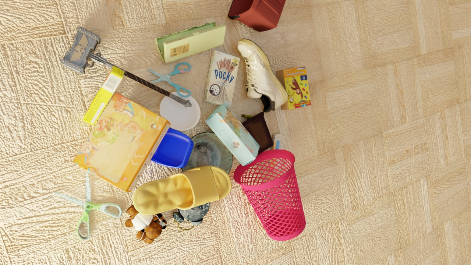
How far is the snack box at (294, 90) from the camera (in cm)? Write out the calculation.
Edge pixels: (290, 68), (296, 108)
Physical span across the line of sight ≈ 13.0 cm
Span in the image = √((296 − 290)² + (108 − 68)²) = 40 px
Focal length ≈ 340 px
Depth = focal length × physical span / span in the image = 340 × 13.0 / 40 = 110.5 cm
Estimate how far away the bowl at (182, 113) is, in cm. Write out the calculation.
Edge pixels: (159, 112), (200, 112)
Physical span across the line of sight ≈ 11.0 cm
Span in the image = 200 − 159 = 41 px
Depth = focal length × physical span / span in the image = 340 × 11.0 / 41 = 91.2 cm
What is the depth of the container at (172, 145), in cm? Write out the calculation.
Edge pixels: (183, 133), (165, 166)
Physical span across the line of sight ≈ 9.8 cm
Span in the image = √((183 − 165)² + (166 − 133)²) = 38 px
Depth = focal length × physical span / span in the image = 340 × 9.8 / 38 = 87.7 cm
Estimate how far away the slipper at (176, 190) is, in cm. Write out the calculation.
Edge pixels: (134, 206), (229, 176)
Physical span across the line of sight ≈ 25.8 cm
Span in the image = √((229 − 134)² + (206 − 176)²) = 100 px
Depth = focal length × physical span / span in the image = 340 × 25.8 / 100 = 87.7 cm
